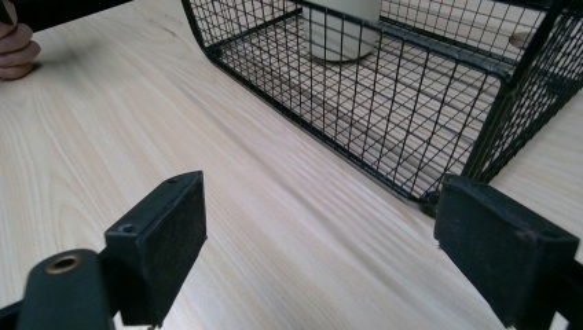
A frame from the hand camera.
nearer the camera, point <264, 193> or point <226, 69>: point <264, 193>
camera depth of point <118, 264> (cm): 6.3
range to point <384, 212> (cm): 19.8
camera-to-point <366, 165> distance (cm): 21.4
depth to point <43, 252> (cm): 20.1
range to point <568, 168> (cm): 20.8
